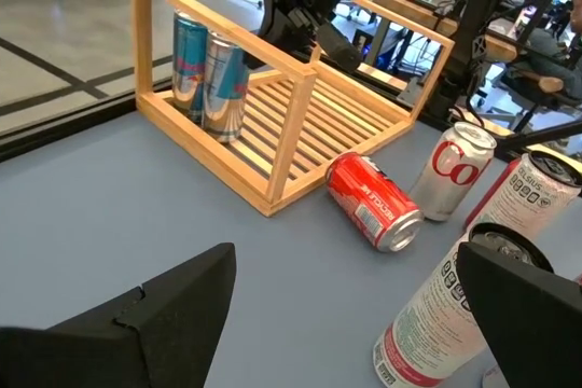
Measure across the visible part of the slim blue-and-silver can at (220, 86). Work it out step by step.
Physical span ≈ 4.6 cm
Edge pixels: (205, 85), (246, 89)
Span in the image = √((246 - 205)² + (89 - 85)²) = 41 px
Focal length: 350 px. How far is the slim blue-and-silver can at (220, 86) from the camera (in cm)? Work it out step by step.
Depth = focal length × physical span / span in the image = 350 × 4.6 / 41 = 39.3 cm
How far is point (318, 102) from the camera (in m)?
0.599
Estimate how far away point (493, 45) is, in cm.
172.9
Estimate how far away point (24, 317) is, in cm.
24.4
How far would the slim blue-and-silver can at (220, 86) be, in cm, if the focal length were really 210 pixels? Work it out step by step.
Depth = focal length × physical span / span in the image = 210 × 4.6 / 41 = 23.6 cm
